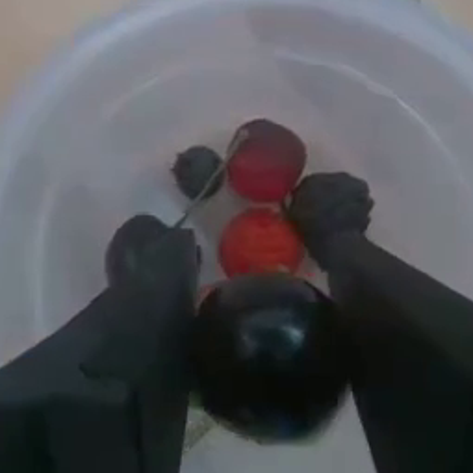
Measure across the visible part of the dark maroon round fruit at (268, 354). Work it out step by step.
Actual span ~ 2.4 cm
Endpoints: (265, 273), (273, 441)
Span in pixels = sqrt((273 - 265)**2 + (441 - 273)**2) = 168 px
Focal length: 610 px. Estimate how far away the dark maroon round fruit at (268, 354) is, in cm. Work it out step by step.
Depth = focal length * actual span / span in pixels = 610 * 2.4 / 168 = 8.7 cm
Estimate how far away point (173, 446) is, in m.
0.069
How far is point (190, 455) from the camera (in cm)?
17.6
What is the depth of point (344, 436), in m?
0.175
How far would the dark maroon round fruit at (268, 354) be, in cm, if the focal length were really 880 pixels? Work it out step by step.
Depth = focal length * actual span / span in pixels = 880 * 2.4 / 168 = 12.6 cm
